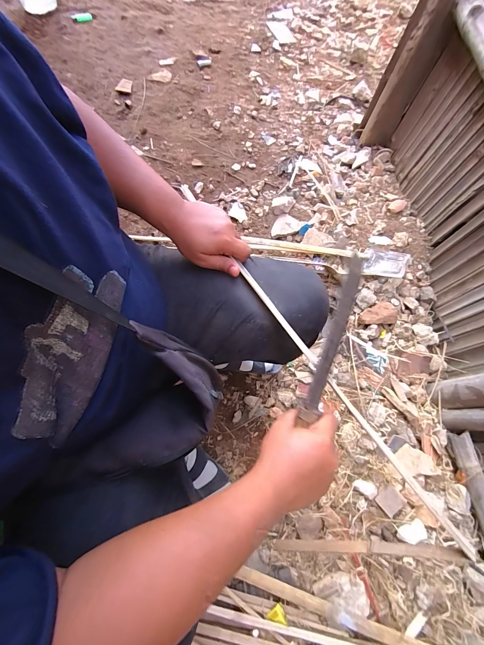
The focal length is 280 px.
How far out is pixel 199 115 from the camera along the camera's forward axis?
3.618ft

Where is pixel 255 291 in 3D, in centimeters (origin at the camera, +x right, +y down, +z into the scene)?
(2.1, -4.7, 41.8)

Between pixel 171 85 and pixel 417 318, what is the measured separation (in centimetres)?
131.9

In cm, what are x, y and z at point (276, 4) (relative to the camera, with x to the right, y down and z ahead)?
(17.0, -157.0, 135.9)

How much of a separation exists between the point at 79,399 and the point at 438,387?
0.830 meters

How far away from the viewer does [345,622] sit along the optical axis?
1.913ft

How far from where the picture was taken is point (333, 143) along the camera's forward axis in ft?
3.566

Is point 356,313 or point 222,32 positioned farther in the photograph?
point 222,32

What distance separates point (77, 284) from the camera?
9.35 inches

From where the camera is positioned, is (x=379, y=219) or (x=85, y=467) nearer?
(x=85, y=467)

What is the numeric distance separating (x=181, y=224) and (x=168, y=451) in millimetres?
303

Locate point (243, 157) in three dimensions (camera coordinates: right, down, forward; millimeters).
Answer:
(5, -634, 1059)

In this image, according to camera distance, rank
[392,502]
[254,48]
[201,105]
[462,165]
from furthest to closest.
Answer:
1. [254,48]
2. [201,105]
3. [462,165]
4. [392,502]

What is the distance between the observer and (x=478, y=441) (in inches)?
27.02

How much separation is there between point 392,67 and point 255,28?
32.31 inches

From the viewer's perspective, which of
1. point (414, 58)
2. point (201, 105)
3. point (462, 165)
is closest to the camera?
point (462, 165)

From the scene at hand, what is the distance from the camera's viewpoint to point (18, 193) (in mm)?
194

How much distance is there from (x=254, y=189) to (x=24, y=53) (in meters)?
0.868

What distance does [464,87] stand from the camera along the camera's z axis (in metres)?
0.731

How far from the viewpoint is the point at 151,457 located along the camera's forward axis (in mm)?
331

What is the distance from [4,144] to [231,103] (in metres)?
1.218

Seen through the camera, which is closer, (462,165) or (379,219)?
(462,165)

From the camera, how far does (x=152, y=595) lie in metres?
0.232
